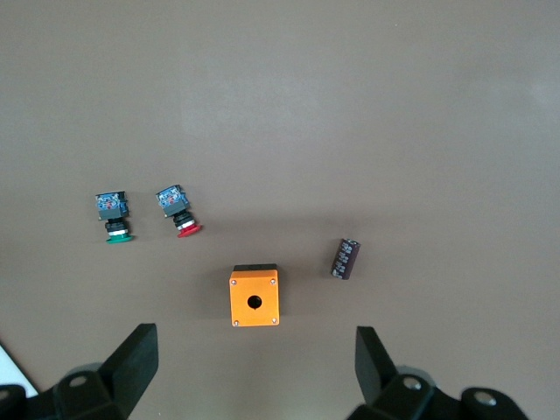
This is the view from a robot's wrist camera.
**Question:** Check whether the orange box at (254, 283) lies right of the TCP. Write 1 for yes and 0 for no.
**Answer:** 0

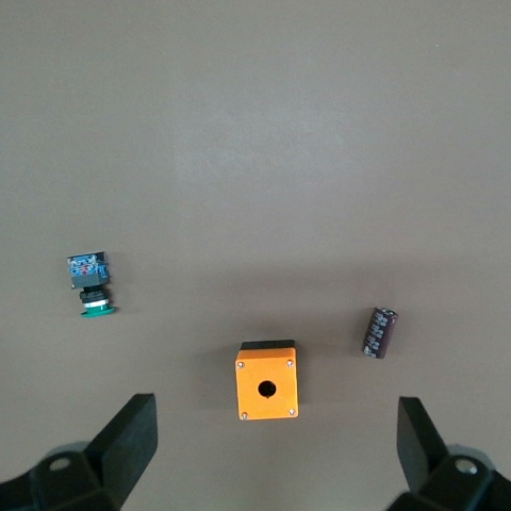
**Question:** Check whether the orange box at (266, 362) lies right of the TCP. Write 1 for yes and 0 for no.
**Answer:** 0

